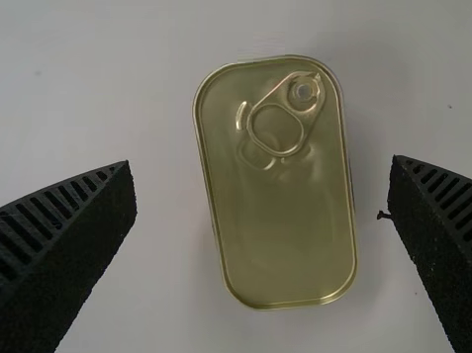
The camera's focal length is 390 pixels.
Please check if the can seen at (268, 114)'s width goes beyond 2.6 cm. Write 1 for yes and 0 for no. 1
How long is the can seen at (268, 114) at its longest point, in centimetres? Roughly 10.1 cm
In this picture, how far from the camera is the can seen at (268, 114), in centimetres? Roughly 14.9 cm
